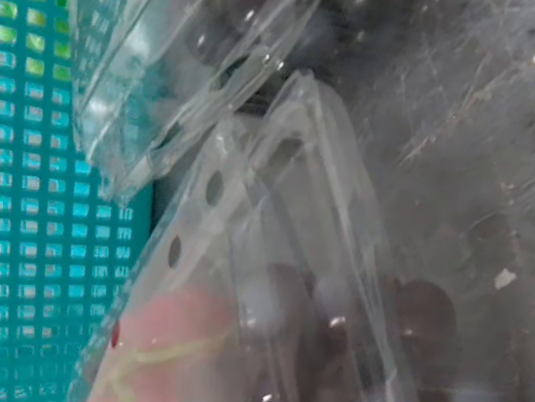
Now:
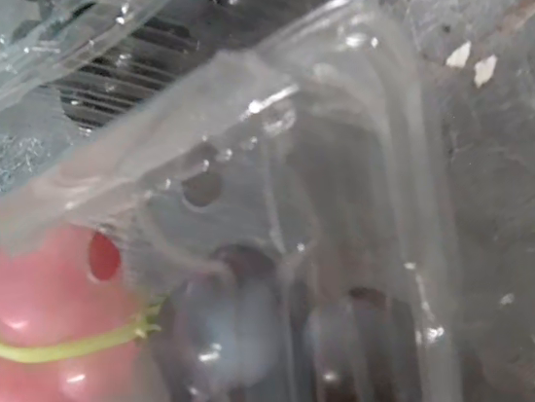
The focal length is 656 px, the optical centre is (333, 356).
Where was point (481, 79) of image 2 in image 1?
out of view
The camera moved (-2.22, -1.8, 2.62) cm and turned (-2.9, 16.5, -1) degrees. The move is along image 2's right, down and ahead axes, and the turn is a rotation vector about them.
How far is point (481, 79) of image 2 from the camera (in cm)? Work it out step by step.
Same point in image 1: out of view, so can't triangulate
Depth by eye ≈ 14.3 cm
